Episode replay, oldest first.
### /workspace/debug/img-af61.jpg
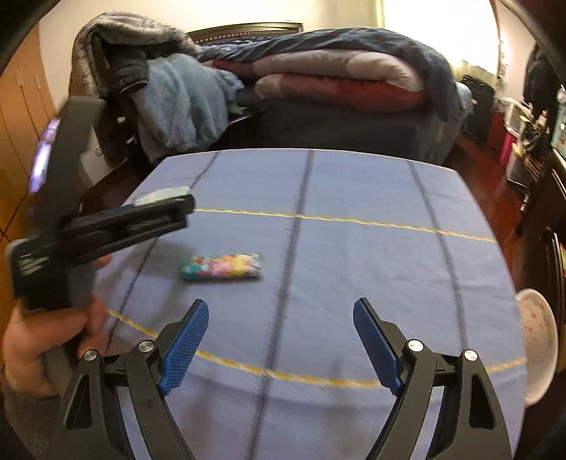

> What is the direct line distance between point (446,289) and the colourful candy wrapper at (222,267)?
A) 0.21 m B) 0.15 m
A
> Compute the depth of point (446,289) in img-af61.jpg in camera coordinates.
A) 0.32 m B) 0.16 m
B
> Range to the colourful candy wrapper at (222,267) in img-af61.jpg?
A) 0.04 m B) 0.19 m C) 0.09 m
B
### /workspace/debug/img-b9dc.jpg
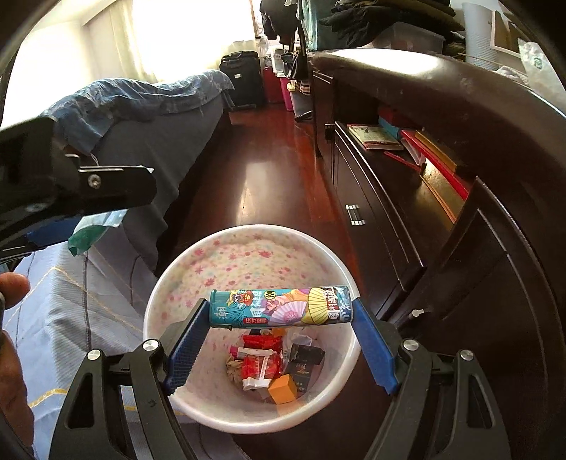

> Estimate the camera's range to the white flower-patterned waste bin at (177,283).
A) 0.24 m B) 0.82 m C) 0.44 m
A
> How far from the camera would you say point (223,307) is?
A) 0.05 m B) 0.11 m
B
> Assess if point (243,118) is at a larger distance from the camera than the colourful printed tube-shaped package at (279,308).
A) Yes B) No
A
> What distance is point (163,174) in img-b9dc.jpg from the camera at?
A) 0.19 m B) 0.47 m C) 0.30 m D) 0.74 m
D
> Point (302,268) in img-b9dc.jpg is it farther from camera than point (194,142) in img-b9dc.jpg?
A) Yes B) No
B
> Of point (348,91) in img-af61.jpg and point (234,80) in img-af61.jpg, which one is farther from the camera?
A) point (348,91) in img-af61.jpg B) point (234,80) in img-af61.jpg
B
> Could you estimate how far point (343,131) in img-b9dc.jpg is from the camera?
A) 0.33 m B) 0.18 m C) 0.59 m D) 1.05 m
C
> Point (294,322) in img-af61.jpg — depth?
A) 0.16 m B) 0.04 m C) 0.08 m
A
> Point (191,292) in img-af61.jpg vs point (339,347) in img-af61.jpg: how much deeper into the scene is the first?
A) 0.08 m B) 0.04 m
B
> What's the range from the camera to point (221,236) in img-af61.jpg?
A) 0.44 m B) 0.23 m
B
